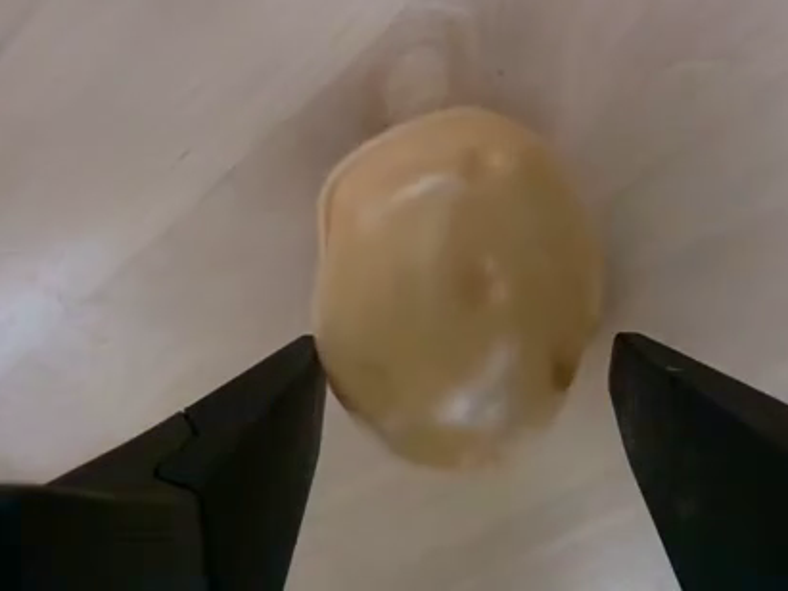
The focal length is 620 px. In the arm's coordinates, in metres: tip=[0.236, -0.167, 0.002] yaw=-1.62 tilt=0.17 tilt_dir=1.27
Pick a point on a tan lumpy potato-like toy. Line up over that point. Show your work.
Tan lumpy potato-like toy: pixel (459, 271)
Going straight down, the gripper lands at: (452, 360)
Gap right in the image ~ 0.001 m
Gap up in the image ~ 0.021 m
Image right, in the arm's axes = (cos(yaw), sin(yaw)) = (cos(-1.62), sin(-1.62)) = (-0.049, -0.999)
Image up, in the arm's axes = (-sin(yaw), cos(yaw)) = (0.999, -0.049)
Move = gap right * image right + gap up * image up = 0.001 * (-0.049, -0.999) + 0.021 * (0.999, -0.049) = (0.021, -0.002) m
Goal = tip + move = (0.236, -0.167) + (0.021, -0.002) = (0.257, -0.169) m
Distance to move = sqrt(0.021**2 + (-0.002)**2) = 0.021 m
Already lined up (within 0.02 m)? 0.021 >= 0.02, so no
